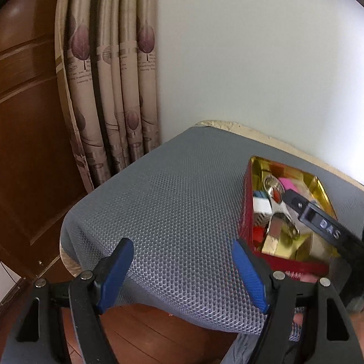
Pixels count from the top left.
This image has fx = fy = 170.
Estimate, in the real 3D scene, the distance from the spot at pixel x=112, y=58 to the spot at pixel x=261, y=68. I'd say 21.0 inches.
Judge whether the spot at pixel x=305, y=130 lies more than 8 inches away from the camera. yes
I want to know how far the spot at pixel x=186, y=110 is from the spot at pixel x=62, y=272. roughly 39.9 inches
The spot at pixel x=261, y=68: less than 42 inches from camera? yes
Verify: the spot at pixel x=186, y=110 has smaller depth from the camera than the spot at pixel x=112, y=58. no
Depth reading at the spot at pixel x=62, y=272? It's roughly 25.6 inches from the lens.
